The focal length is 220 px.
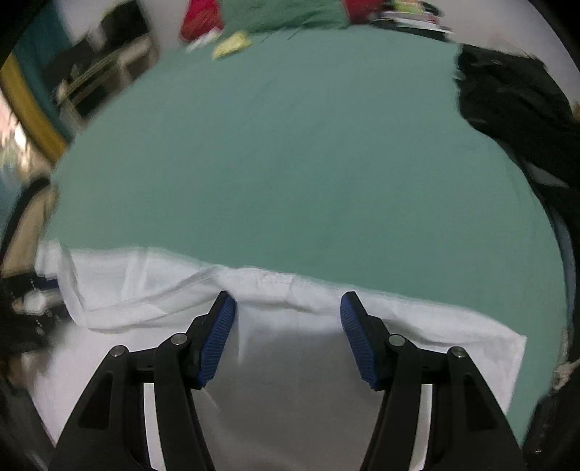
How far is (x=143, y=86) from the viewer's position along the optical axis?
1.762 feet

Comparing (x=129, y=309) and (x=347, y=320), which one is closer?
(x=347, y=320)

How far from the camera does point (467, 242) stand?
0.380ft

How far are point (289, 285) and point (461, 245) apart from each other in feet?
0.386

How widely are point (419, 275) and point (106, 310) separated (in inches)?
9.21

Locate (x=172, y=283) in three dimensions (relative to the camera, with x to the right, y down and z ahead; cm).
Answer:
(-8.0, 3.0, 13.8)

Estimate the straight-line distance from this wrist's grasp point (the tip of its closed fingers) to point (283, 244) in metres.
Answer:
0.036

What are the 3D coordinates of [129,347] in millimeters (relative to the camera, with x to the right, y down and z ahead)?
(-118, 80, 121)

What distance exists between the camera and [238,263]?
0.454 ft

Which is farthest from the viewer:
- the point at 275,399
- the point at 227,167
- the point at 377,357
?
the point at 227,167

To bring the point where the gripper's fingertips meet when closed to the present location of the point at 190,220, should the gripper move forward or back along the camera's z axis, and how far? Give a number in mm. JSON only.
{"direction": "forward", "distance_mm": 35}

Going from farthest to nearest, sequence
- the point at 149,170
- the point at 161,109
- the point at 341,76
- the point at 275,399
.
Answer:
the point at 161,109
the point at 341,76
the point at 149,170
the point at 275,399

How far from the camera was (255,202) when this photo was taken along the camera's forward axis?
0.523ft

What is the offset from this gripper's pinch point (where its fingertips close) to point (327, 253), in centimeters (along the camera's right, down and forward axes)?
(2.2, -2.9, 0.2)

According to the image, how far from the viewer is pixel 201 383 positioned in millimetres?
61

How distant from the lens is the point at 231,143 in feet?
0.667

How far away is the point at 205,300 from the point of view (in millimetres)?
131

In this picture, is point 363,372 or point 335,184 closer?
point 363,372

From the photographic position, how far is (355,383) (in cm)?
9.7

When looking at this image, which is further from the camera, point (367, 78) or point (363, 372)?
point (367, 78)

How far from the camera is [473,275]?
0.105 metres

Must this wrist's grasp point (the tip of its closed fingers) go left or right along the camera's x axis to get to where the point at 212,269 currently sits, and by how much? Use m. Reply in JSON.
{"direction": "left", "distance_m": 0.050}

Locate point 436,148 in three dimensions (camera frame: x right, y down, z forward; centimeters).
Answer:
(13.8, -8.6, 15.9)

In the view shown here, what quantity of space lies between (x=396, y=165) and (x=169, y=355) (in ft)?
0.616

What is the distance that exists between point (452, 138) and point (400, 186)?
0.357 feet

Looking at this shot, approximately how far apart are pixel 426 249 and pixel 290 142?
0.142 metres

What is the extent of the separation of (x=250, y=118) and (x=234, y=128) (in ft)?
0.074
